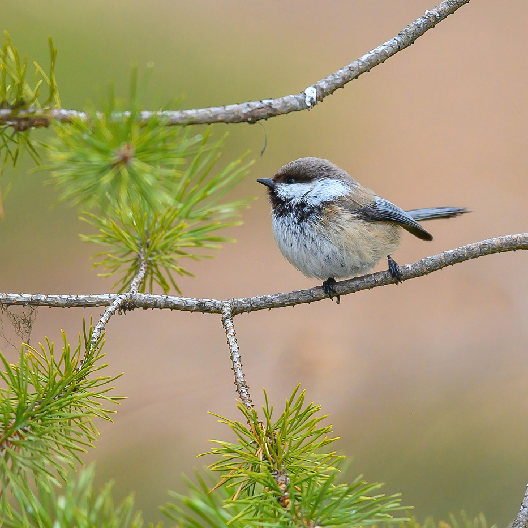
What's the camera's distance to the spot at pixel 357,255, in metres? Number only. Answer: 0.373
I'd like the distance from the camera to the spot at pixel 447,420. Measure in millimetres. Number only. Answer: 543
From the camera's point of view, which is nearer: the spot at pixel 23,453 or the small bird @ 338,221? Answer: spot at pixel 23,453
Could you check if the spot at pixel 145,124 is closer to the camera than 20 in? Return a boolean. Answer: true
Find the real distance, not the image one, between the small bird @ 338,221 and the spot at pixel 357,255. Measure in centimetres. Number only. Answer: 2.2
